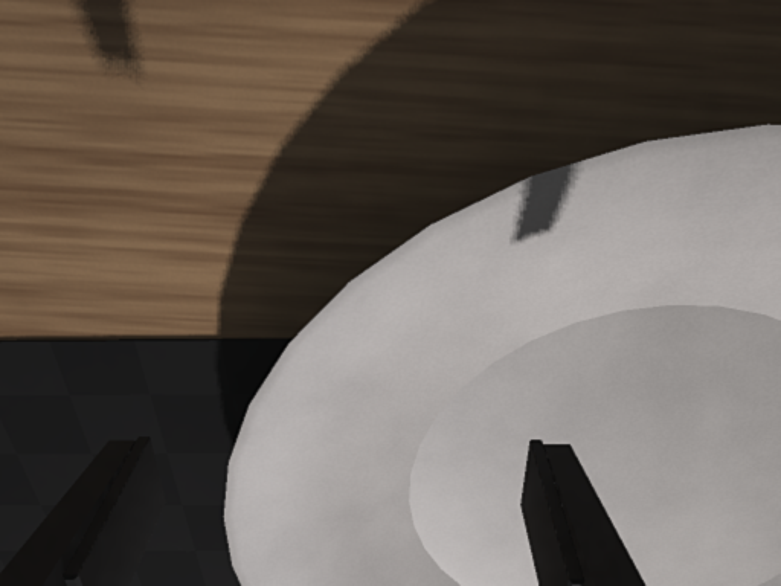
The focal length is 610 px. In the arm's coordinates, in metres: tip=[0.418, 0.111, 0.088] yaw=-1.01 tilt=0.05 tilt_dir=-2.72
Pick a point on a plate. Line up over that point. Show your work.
Plate: pixel (552, 348)
Where the gripper would land: (352, 367)
Offset right in the image ≈ 0.051 m
Offset up in the image ≈ -0.004 m
Image right, in the arm's axes = (cos(yaw), sin(yaw)) = (cos(-1.01), sin(-1.01)) = (0.532, -0.847)
Image up, in the arm's axes = (-sin(yaw), cos(yaw)) = (0.847, 0.532)
Move = offset right · image right + offset up · image up = 0.051 · (0.532, -0.847) + (-0.004) · (0.847, 0.532) = (0.024, -0.045) m
Target = tip + move = (0.418, 0.111) + (0.024, -0.045) = (0.442, 0.066) m
Length of the move = √(0.024² + (-0.045)²) = 0.051 m
Lined up before moving (within 0.02 m)? 0.051 ≥ 0.02, so no
